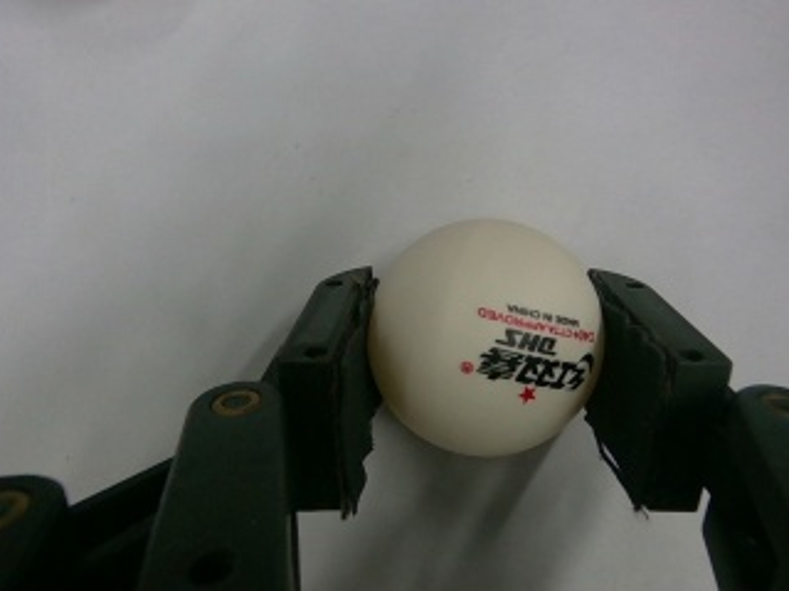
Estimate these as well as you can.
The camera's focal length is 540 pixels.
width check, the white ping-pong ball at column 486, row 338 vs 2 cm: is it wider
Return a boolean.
true
